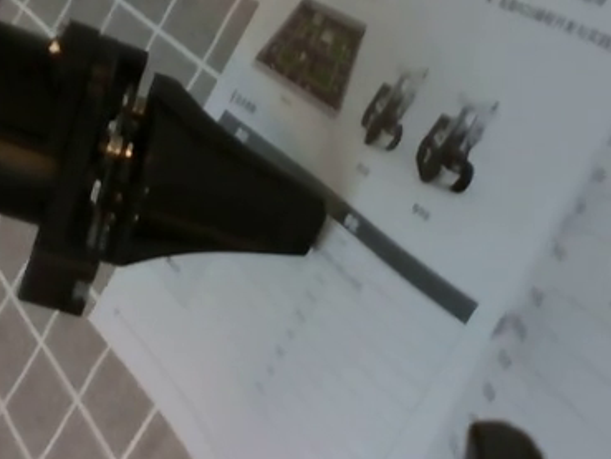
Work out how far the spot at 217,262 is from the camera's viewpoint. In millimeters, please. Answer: Around 407 millimeters.
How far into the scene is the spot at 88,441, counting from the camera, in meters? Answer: Its depth is about 0.438 meters.
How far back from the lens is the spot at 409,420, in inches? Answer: About 12.4 inches.
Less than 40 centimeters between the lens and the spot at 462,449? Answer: yep
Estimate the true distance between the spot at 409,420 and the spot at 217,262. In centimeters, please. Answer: That's roughly 12.4 centimeters.
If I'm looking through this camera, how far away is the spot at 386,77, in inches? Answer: That's 14.5 inches.
